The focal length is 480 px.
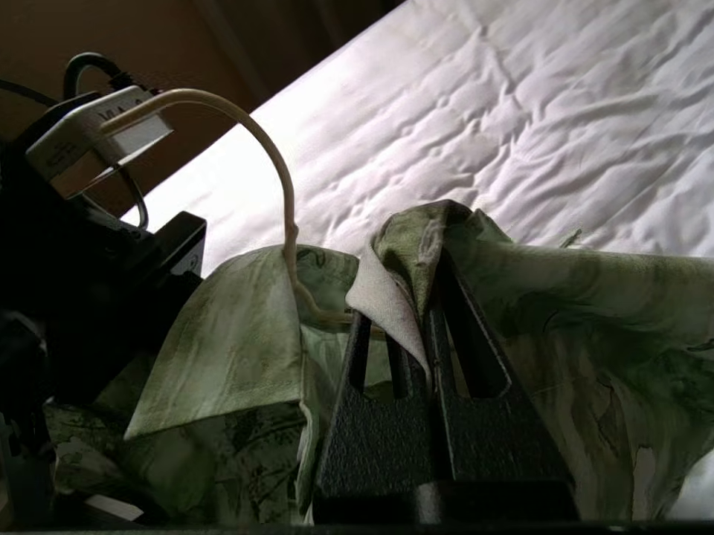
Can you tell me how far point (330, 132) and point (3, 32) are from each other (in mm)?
1038

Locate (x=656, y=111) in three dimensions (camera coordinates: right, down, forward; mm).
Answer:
(366, -192, 569)

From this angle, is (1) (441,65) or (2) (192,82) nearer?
(1) (441,65)

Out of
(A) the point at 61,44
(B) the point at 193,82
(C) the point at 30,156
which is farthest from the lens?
(B) the point at 193,82

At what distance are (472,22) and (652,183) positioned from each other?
43.2 centimetres

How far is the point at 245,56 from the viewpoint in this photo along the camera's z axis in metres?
1.61

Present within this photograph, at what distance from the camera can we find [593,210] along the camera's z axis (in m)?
0.53

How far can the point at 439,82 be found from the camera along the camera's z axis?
2.434ft

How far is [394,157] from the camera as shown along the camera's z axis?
27.04 inches

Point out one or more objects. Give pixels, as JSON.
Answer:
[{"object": "shirt", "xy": [599, 298]}]

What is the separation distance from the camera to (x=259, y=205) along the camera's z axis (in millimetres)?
737

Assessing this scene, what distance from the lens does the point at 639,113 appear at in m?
0.58

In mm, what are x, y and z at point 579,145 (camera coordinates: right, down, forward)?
(275, -152, 581)

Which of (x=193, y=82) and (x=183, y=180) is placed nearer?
(x=183, y=180)

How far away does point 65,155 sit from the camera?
0.771ft

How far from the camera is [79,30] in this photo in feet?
4.29

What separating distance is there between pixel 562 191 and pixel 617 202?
0.200ft

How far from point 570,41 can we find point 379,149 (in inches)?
12.47
